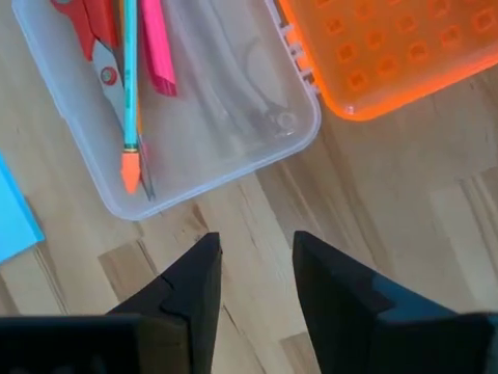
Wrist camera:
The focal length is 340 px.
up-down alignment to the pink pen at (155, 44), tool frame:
up 6.7 centimeters
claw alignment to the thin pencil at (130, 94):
left 7.2 centimeters, up 3.8 centimeters
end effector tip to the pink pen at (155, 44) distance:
14.9 centimeters
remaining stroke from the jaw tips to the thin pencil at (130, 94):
11.4 centimeters
